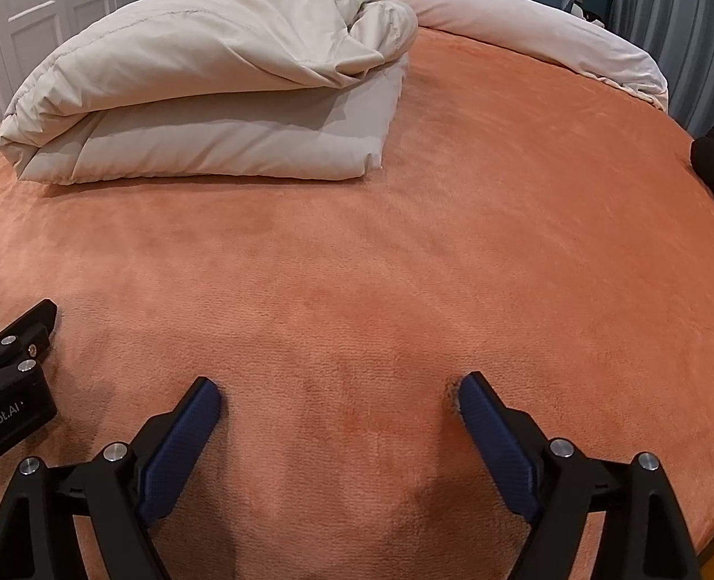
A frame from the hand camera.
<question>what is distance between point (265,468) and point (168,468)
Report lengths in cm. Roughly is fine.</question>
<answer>4 cm</answer>
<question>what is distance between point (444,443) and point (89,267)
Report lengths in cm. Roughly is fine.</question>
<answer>18 cm</answer>
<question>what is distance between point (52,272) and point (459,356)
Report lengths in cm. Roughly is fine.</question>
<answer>21 cm</answer>
